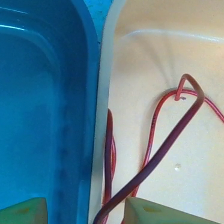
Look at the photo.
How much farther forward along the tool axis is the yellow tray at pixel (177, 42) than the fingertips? 12 centimetres.
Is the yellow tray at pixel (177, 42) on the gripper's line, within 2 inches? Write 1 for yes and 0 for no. 0
